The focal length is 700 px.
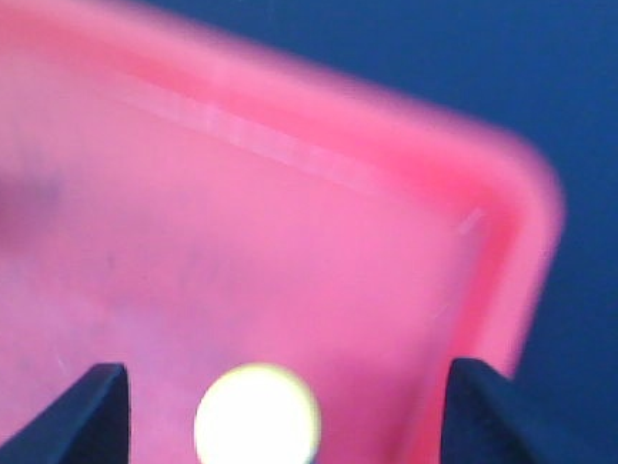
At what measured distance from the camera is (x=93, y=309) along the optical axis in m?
0.314

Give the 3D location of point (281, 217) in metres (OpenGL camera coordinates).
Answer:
(-0.013, 0.007, -0.334)

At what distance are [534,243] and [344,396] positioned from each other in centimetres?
10.1

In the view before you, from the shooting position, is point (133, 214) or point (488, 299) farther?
point (133, 214)

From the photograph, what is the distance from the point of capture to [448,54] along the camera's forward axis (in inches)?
14.90

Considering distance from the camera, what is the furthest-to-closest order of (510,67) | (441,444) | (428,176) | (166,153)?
(510,67)
(166,153)
(428,176)
(441,444)

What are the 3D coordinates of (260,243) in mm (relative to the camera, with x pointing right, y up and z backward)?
(-23, -5, -328)

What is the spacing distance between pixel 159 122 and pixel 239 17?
0.080 metres

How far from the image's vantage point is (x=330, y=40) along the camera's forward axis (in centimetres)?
38.3

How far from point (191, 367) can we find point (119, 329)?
3.7 cm

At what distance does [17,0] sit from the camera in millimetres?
355

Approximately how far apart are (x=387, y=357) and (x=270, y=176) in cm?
10.4

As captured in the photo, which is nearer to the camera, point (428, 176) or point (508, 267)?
point (508, 267)

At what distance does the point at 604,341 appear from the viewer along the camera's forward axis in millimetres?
310

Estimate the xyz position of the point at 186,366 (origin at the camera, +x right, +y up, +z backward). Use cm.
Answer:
(-5.3, -5.8, -30.3)

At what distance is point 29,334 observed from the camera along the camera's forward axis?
30.8 centimetres

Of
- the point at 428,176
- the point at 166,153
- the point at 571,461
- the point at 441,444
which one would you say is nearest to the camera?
the point at 571,461

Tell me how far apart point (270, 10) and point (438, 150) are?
0.139m

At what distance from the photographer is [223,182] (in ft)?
1.123

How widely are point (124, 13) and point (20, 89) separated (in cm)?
6.9

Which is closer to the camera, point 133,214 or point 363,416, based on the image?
point 363,416

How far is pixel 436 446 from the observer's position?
27.6 centimetres

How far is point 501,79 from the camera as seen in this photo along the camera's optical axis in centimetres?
37.1
